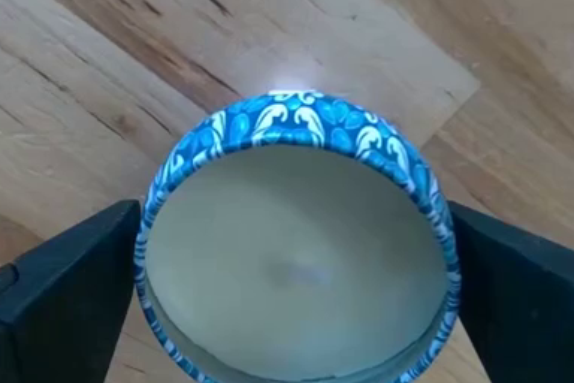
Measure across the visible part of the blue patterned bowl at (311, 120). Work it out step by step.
Actual size ≈ 5.7 cm
Edge pixels: (136, 246), (453, 246)
Apparent size = 453 - 136 = 317 px
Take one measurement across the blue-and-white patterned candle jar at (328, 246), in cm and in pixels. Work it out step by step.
Actual size ≈ 5.7 cm
Edge pixels: (136, 246), (453, 246)
Apparent size = 453 - 136 = 317 px
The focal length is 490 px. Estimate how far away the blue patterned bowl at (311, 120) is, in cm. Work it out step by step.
Depth = focal length × actual size / apparent size = 490 × 5.7 / 317 = 8.8 cm
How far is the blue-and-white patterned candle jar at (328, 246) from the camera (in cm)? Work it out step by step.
Depth = focal length × actual size / apparent size = 490 × 5.7 / 317 = 8.8 cm
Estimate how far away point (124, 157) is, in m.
0.123
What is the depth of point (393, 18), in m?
0.106
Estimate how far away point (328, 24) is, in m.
0.108
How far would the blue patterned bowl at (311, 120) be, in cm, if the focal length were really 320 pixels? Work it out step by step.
Depth = focal length × actual size / apparent size = 320 × 5.7 / 317 = 5.8 cm
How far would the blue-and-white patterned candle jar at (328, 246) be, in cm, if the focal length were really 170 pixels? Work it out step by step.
Depth = focal length × actual size / apparent size = 170 × 5.7 / 317 = 3.1 cm
